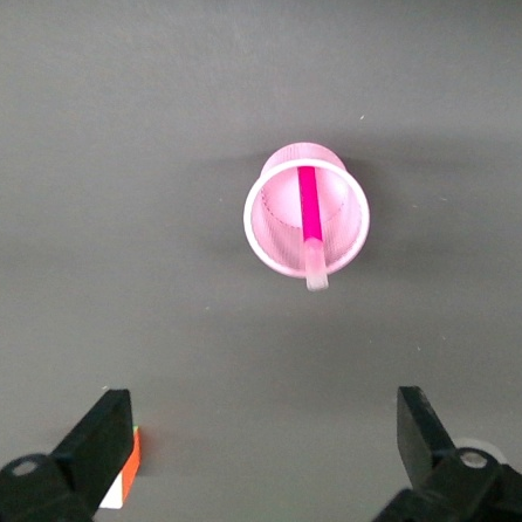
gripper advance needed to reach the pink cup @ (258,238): 178 mm
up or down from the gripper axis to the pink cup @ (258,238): up
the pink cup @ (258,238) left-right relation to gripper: left
